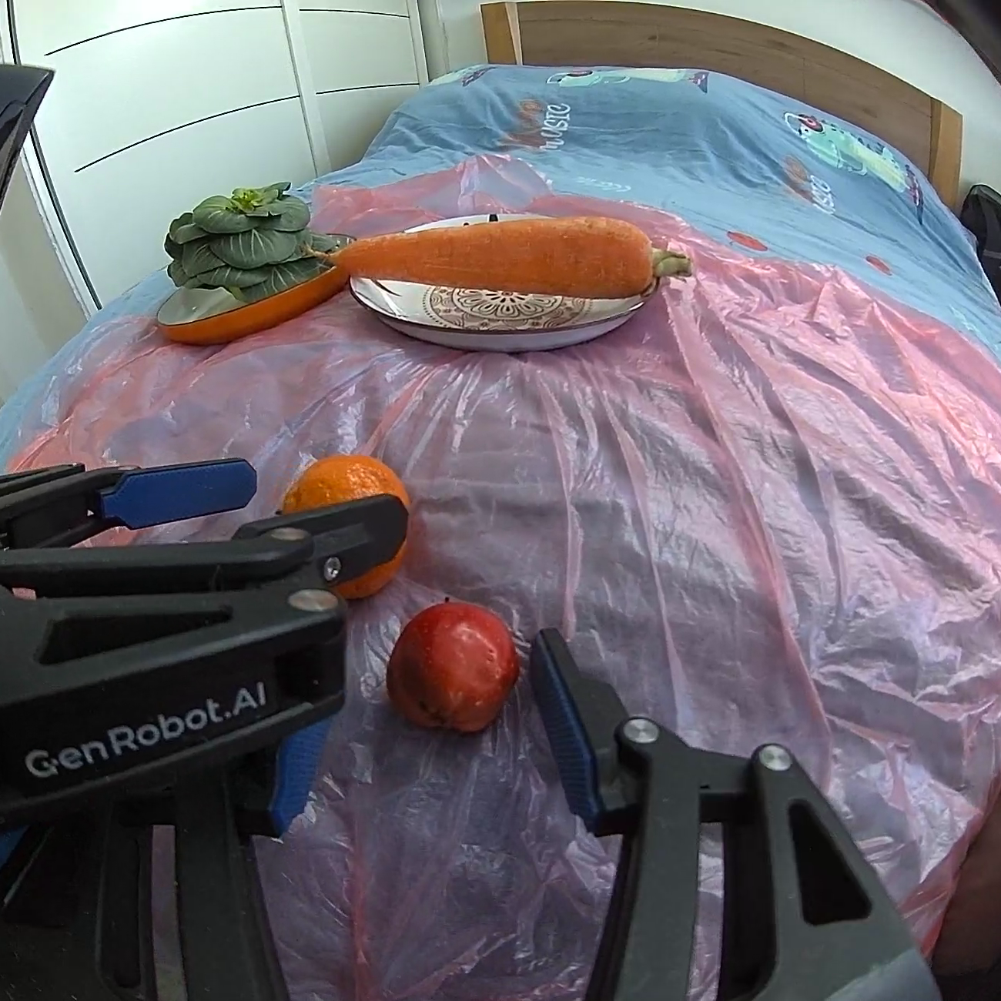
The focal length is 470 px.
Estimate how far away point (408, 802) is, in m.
0.103
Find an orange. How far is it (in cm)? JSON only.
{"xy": [336, 477], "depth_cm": 14.1}
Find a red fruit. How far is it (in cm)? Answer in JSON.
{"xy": [451, 672], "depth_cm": 10.3}
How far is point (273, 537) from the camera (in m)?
0.084
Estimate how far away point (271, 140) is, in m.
0.822
